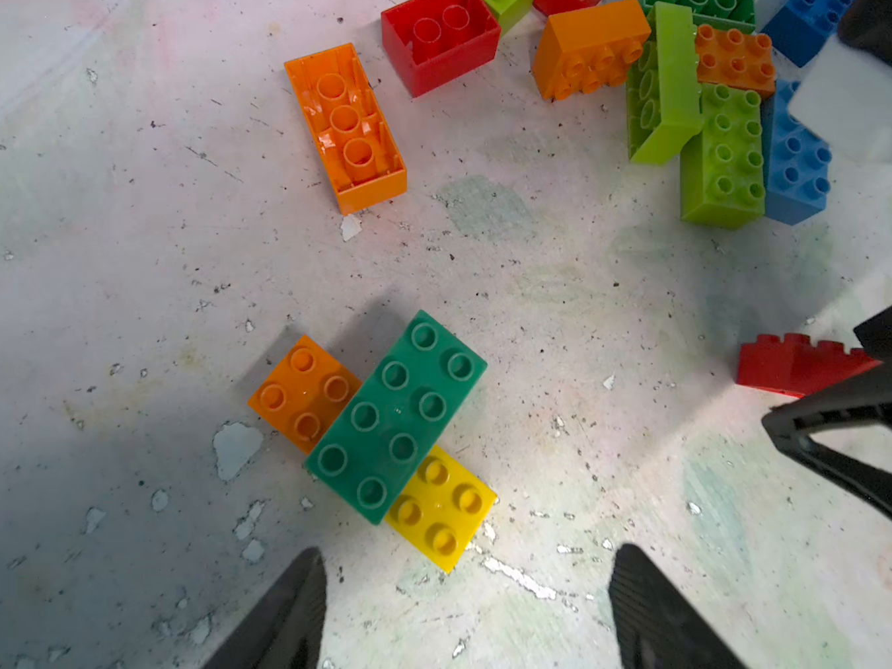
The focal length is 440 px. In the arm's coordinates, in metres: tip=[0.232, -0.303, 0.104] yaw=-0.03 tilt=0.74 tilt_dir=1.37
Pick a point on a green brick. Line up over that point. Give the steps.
Green brick: pixel (380, 439)
Where the gripper would land: (439, 497)
Gap right in the image ≈ -0.022 m
Gap up in the image ≈ 0.020 m
Image right, in the arm's axes = (cos(yaw), sin(yaw)) = (cos(-0.03), sin(-0.03)) = (1.000, -0.030)
Image up, in the arm's axes = (-sin(yaw), cos(yaw)) = (0.030, 1.000)
Move = gap right · image right + gap up · image up = -0.022 · (1.000, -0.030) + 0.020 · (0.030, 1.000) = (-0.021, 0.021) m
Goal = tip + move = (0.232, -0.303) + (-0.021, 0.021) = (0.211, -0.282) m
Distance to move = √((-0.021)² + 0.021²) = 0.030 m
Lined up before moving (within 0.02 m)? 0.030 ≥ 0.02, so no
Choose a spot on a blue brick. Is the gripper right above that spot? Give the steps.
Blue brick: pixel (807, 20)
Where the gripper would land: (439, 497)
Gap right in the image ≈ 0.196 m
Gap up in the image ≈ 0.224 m
Image right, in the arm's axes = (cos(yaw), sin(yaw)) = (cos(-0.03), sin(-0.03)) = (1.000, -0.030)
Image up, in the arm's axes = (-sin(yaw), cos(yaw)) = (0.030, 1.000)
Move = gap right · image right + gap up · image up = 0.196 · (1.000, -0.030) + 0.224 · (0.030, 1.000) = (0.203, 0.218) m
Goal = tip + move = (0.232, -0.303) + (0.203, 0.218) = (0.435, -0.085) m
Distance to move = √(0.203² + 0.218²) = 0.298 m
Lined up (within 0.02 m)? 0.298 ≥ 0.02, so no
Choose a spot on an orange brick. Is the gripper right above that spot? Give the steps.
Orange brick: pixel (345, 116)
Where the gripper would land: (439, 497)
Gap right in the image ≈ -0.044 m
Gap up in the image ≈ 0.148 m
Image right, in the arm's axes = (cos(yaw), sin(yaw)) = (cos(-0.03), sin(-0.03)) = (1.000, -0.030)
Image up, in the arm's axes = (-sin(yaw), cos(yaw)) = (0.030, 1.000)
Move = gap right · image right + gap up · image up = -0.044 · (1.000, -0.030) + 0.148 · (0.030, 1.000) = (-0.040, 0.149) m
Goal = tip + move = (0.232, -0.303) + (-0.040, 0.149) = (0.192, -0.154) m
Distance to move = √((-0.040)² + 0.149²) = 0.154 m
Lined up (within 0.02 m)? 0.154 ≥ 0.02, so no
